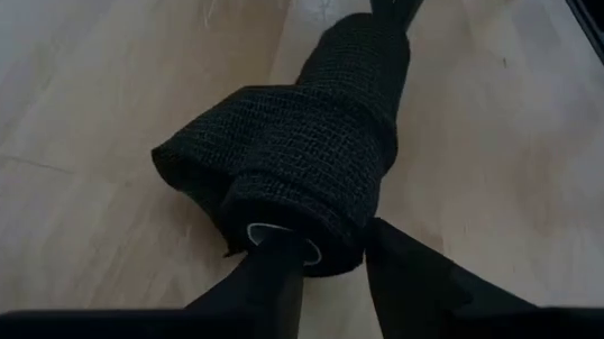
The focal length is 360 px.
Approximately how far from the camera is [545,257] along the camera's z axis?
0.553 ft

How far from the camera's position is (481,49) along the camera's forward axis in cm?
26.8

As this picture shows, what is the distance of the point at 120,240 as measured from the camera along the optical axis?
0.125 m

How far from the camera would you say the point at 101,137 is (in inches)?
5.76

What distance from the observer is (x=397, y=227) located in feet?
0.515

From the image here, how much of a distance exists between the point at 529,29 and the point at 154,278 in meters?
0.347

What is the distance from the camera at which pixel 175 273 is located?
12.3 cm

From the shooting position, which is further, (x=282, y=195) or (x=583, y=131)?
(x=583, y=131)

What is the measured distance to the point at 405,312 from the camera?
0.074 metres

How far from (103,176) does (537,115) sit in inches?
9.95

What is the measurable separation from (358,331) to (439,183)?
0.086 meters

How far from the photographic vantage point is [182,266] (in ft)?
0.409

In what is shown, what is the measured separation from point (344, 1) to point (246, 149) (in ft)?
0.644

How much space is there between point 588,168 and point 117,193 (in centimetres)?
25.6

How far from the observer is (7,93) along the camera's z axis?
0.482ft

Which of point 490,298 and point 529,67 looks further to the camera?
point 529,67

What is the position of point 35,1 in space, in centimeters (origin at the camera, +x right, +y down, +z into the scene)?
(-13.4, -8.5, 18.2)

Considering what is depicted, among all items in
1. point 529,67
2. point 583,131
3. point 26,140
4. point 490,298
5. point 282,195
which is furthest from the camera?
point 529,67

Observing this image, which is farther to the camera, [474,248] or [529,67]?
[529,67]

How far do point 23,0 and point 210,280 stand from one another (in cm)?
17.2

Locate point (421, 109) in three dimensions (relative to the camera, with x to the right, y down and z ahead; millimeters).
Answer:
(69, -34, 209)

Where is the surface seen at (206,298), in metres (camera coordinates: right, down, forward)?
(-0.016, 0.022, 0.062)

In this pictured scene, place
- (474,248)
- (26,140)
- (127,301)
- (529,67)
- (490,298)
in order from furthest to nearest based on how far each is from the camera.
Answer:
(529,67) → (474,248) → (26,140) → (127,301) → (490,298)
